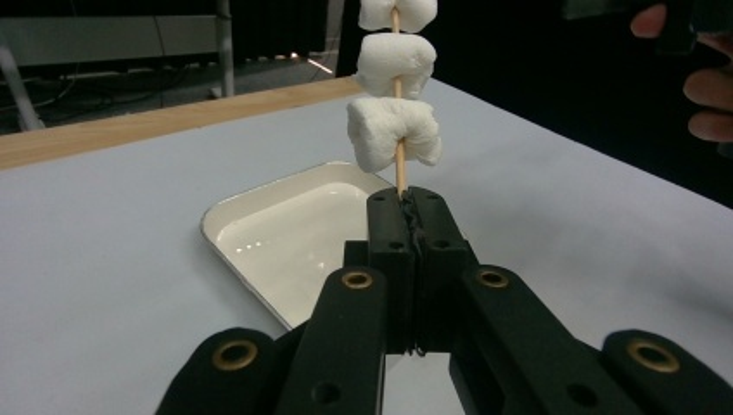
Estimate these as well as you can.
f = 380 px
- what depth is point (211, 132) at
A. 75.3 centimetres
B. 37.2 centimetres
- B
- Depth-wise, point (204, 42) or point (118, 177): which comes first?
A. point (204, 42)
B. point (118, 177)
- B
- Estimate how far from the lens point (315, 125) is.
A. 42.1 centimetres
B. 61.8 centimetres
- A
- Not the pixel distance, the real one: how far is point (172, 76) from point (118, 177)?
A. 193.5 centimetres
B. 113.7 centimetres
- A
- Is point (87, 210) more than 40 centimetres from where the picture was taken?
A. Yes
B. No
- B
